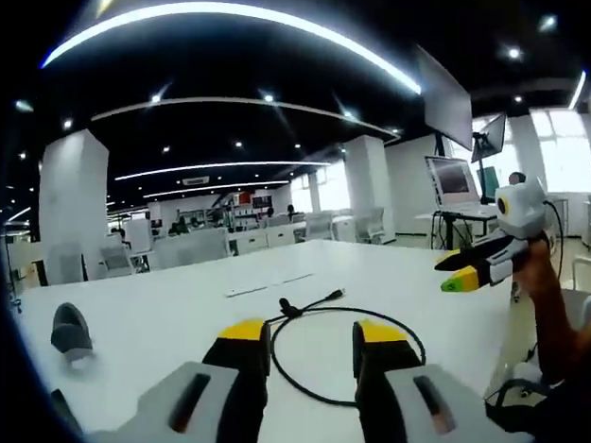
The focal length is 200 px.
Is it the case that point x=243, y=159 is closer to the camera than point x=364, y=238? Answer yes or no. No.
nearer the camera? point x=308, y=394 or point x=371, y=317
Reply in plain English. Weighing point x=308, y=394 against point x=371, y=317 for camera distance, the nearer is point x=308, y=394.
Please report the distance between the lens and point x=279, y=181. I need it in m. Reply in plain English. From where the picture was taken, point x=279, y=181 is about 5.86 meters away.
which of point x=389, y=241 and point x=161, y=288 does the camera see from farther away
Reply in plain English. When point x=389, y=241 and point x=161, y=288 are compared by camera distance, the farther is point x=389, y=241.
